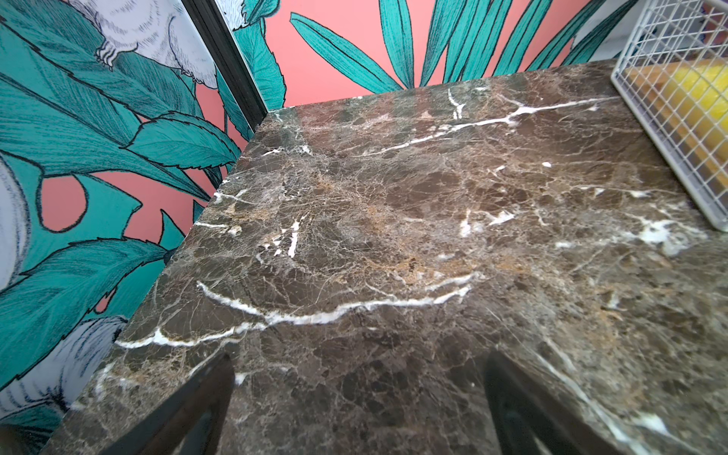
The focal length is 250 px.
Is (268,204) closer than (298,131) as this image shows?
Yes

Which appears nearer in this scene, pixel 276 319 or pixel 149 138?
pixel 276 319

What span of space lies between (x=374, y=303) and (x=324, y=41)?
0.363m

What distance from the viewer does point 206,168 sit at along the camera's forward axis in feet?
1.244

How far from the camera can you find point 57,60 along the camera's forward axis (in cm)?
22.5

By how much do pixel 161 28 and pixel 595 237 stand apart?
491mm

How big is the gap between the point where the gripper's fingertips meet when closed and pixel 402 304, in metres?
0.091

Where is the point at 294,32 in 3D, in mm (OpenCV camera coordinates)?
(-91, -257, 375)

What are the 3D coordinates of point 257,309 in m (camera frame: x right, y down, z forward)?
(-0.078, 0.066, 0.202)

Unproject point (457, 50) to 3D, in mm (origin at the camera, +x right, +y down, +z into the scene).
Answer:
(142, -221, 358)

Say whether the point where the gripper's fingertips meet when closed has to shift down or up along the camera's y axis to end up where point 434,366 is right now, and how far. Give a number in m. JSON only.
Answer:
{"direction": "down", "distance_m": 0.030}

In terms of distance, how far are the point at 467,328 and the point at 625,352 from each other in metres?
0.077

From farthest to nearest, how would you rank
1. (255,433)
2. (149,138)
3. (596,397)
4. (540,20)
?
(540,20), (149,138), (255,433), (596,397)

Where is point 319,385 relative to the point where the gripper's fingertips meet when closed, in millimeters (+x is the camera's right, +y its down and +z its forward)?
(-22, 46, 65)

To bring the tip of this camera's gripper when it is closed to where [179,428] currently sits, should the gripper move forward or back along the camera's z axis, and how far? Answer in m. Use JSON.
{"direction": "back", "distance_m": 0.026}

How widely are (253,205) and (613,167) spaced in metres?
0.333

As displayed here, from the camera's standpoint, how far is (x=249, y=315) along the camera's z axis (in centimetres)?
20.0

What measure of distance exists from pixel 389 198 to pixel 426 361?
13.3 centimetres

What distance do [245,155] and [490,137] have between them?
304 mm

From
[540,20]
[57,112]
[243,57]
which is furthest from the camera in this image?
[243,57]

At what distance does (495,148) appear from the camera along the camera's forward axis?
253mm

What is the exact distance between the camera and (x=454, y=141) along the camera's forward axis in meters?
0.274

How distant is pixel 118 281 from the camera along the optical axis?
268 mm

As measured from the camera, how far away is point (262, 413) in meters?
0.156

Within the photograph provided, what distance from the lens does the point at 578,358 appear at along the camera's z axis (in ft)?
0.454

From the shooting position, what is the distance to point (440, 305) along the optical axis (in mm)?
172

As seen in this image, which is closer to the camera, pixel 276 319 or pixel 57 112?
pixel 276 319
